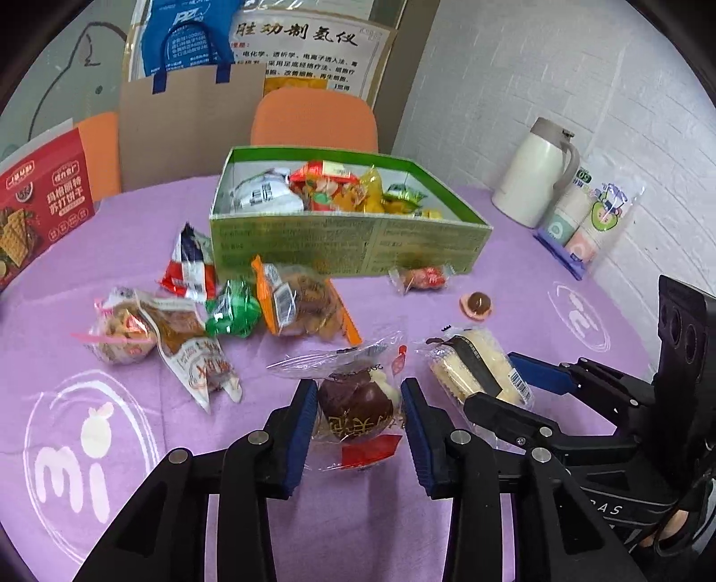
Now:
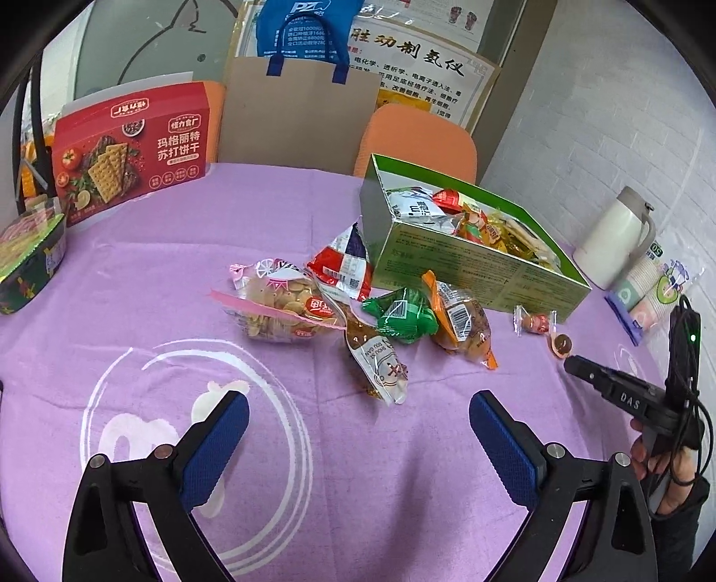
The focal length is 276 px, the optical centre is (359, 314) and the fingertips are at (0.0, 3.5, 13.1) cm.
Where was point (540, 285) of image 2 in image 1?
[415, 238]
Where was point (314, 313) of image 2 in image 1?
[132, 332]
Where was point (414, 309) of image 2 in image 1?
[240, 302]
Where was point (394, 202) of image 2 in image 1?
[241, 193]
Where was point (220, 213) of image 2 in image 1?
[101, 250]
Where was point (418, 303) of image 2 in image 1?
[244, 294]
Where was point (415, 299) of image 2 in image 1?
[240, 291]
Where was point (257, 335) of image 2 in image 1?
[111, 360]
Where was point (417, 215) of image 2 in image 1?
[259, 201]
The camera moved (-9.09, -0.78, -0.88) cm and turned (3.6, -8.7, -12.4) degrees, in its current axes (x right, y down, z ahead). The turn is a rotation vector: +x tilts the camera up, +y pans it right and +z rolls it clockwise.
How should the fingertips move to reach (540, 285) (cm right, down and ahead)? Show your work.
Same point in image 1: (415, 238)
Lens distortion: too large to triangulate
Depth by eye: about 24.7 cm
Right of the camera: about 19.3 cm
Down from the camera: about -3.1 cm
From the fingertips = (right, down, depth) - fingertips = (19.3, -3.1, 24.7) - (0.0, 3.5, 13.1) = (19.3, -6.6, 11.6) cm
Would closing now pinch that exact spot? no
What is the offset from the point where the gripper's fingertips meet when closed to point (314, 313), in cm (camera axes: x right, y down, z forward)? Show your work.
Same point in image 1: (132, 332)
Lens distortion: too large to triangulate
Depth by eye: about 15.4 cm
Right of the camera = (x - centre x) * depth / focal length = (314 - 359) * 15.4 / 276 = -2.5 cm
Down from the camera = (y - centre y) * depth / focal length = (313 - 314) * 15.4 / 276 = -0.1 cm
From the fingertips = (right, down, depth) - fingertips = (-2.5, -0.1, 15.4) - (0.0, 3.5, 13.1) = (-2.5, -3.6, 2.3) cm
Would closing now pinch that exact spot? no
